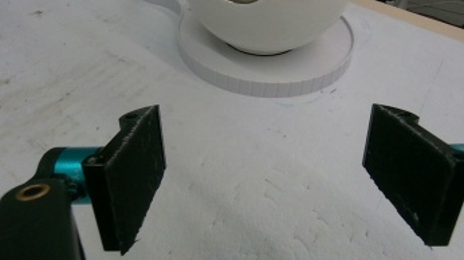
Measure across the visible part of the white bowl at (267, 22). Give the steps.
True size ≈ 10.9 cm
Edges: (197, 16), (339, 16)
Apparent size = 339 - 197 = 142 px
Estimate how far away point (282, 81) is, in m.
0.229
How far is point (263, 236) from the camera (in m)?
0.163
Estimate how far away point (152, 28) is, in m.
0.293
